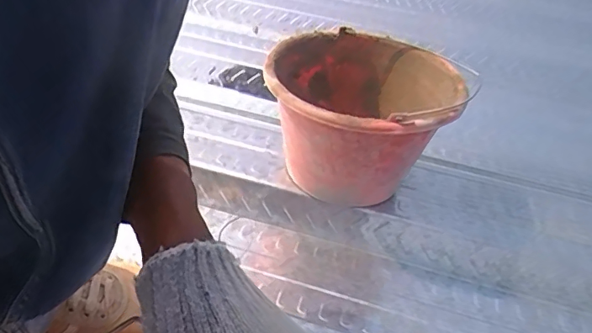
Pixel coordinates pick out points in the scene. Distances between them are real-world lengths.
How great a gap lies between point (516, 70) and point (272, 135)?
608mm

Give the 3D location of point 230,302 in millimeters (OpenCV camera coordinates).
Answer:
(-31, 64, 228)

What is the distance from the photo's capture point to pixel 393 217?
0.669 m

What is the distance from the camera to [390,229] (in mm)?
668

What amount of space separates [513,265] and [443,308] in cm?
10.7

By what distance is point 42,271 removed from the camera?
1.067 ft

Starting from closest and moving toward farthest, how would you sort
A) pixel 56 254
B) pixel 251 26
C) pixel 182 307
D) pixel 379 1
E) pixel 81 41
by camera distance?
pixel 81 41, pixel 182 307, pixel 56 254, pixel 251 26, pixel 379 1

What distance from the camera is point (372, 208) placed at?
2.203 ft

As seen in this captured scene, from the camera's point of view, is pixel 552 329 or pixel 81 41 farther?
pixel 552 329

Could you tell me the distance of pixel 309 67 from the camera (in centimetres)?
70.0

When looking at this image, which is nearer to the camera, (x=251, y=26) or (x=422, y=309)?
(x=422, y=309)

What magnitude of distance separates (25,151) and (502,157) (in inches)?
32.17

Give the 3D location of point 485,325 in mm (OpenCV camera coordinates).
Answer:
(228, 193, 605)

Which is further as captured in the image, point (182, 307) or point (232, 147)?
point (232, 147)

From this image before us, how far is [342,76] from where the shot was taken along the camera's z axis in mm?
738

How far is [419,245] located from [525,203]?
0.181 metres

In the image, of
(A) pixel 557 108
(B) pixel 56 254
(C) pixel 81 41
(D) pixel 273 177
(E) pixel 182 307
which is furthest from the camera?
(A) pixel 557 108

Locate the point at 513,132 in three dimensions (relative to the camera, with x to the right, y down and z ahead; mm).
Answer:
(394, -60, 943)

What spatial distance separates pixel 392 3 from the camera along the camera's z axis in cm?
142.8

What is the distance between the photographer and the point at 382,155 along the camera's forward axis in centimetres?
59.8

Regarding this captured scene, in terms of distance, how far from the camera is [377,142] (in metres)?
0.579

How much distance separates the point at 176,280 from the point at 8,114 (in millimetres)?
101
